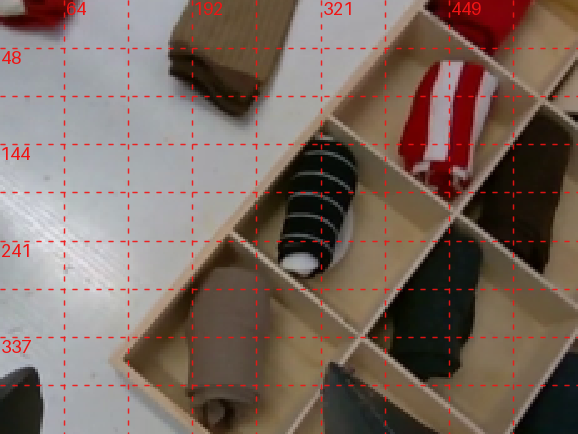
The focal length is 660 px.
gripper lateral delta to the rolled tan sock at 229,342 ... right 2 cm
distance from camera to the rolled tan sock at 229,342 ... 41 cm
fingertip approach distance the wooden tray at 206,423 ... 13 cm
